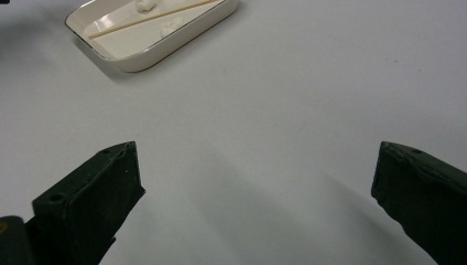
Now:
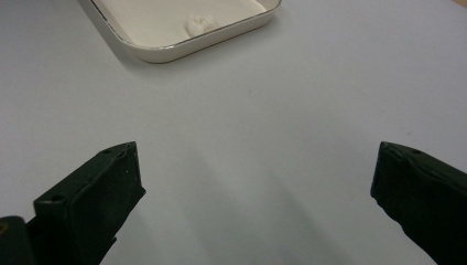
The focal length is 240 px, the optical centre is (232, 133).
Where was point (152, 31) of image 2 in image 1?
[133, 46]
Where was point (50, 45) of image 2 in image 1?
[51, 81]
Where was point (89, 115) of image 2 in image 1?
[86, 126]
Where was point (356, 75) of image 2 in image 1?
[332, 28]
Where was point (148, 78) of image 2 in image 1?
[133, 84]
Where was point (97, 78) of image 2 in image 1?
[90, 96]
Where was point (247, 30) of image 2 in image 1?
[217, 20]
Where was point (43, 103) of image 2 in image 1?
[48, 126]
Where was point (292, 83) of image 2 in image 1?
[267, 52]
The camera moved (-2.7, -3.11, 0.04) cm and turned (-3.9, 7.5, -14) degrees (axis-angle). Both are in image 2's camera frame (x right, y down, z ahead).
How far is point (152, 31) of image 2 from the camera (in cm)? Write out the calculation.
In image 1: (133, 46)
Lens distortion: small
Corrected for the turn = (133, 46) rotated by (3.9, -7.5, 14) degrees = (119, -7)
Disparity in y = -7 - 31 = -38 px
Pixels from centre = -7 - 133 = -140 px
Depth = (focal length * move down - pixels from centre * move ahead) / disparity = (240 * (-3.11) - (-140) * 0.04) / (-38) = (-746.4 - (-5.6)) / (-38) = -740.8 / (-38) = 19.5 cm
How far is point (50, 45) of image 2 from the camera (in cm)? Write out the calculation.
In image 1: (51, 81)
Lens distortion: small
Corrected for the turn = (51, 81) rotated by (3.9, -7.5, 14) degrees = (14, 4)
Disparity in y = 4 - 45 = -41 px
Pixels from centre = 4 - 133 = -129 px
Depth = (focal length * move down - pixels from centre * move ahead) / disparity = (240 * (-3.11) - (-129) * 0.04) / (-41) = (-746.4 - (-5.16)) / (-41) = -741.24 / (-41) = 18.1 cm
